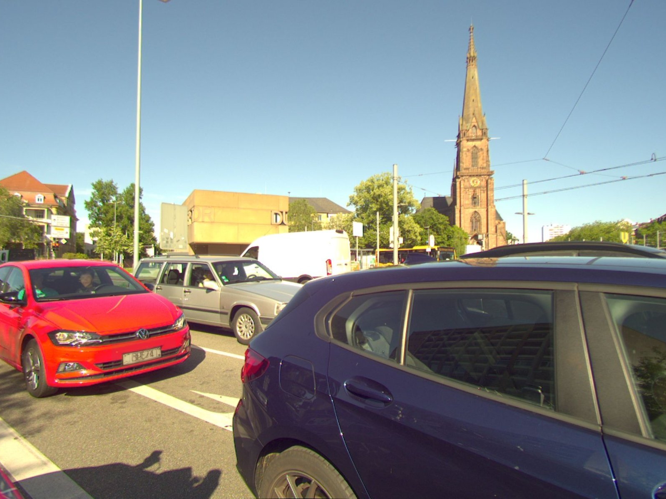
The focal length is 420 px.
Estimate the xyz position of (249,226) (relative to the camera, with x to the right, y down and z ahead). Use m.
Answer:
(-7.99, -2.14, 38.92)

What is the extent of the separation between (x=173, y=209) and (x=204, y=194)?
77.2 feet

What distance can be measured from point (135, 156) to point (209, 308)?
1120 cm

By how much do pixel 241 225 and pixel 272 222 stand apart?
3.04 metres

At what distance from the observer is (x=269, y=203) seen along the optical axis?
39.9 meters

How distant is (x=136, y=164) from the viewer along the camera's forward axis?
15775mm

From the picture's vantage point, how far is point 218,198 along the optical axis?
37.7 meters

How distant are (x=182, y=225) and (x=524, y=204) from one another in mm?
25354

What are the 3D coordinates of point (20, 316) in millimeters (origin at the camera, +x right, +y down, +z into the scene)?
(-3530, 735, 4455)

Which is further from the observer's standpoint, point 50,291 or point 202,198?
point 202,198

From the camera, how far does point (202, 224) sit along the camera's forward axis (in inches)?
1456

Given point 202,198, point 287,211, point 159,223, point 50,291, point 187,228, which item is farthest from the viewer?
point 287,211

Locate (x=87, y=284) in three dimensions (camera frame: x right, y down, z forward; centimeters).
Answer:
(-360, 50, 586)

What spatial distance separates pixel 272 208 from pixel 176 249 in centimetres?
2561

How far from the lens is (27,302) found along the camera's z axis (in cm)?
451

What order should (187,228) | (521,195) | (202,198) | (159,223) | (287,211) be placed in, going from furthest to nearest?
(287,211) → (202,198) → (521,195) → (187,228) → (159,223)

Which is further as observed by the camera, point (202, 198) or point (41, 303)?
point (202, 198)

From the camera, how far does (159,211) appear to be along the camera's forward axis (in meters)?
13.9

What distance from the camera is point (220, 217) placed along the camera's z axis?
37762 millimetres

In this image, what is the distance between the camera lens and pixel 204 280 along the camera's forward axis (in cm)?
809

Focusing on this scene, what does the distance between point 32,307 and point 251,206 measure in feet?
116

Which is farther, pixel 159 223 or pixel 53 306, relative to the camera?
pixel 159 223

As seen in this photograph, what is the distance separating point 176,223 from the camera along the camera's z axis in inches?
579
